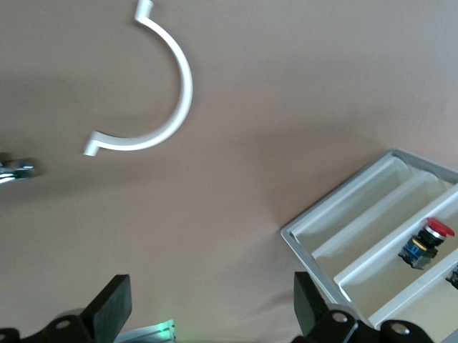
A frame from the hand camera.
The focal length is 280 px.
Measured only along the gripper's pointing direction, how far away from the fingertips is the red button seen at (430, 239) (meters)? approx. 0.241m
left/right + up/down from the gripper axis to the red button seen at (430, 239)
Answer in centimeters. 30.6cm right and 5.6cm down
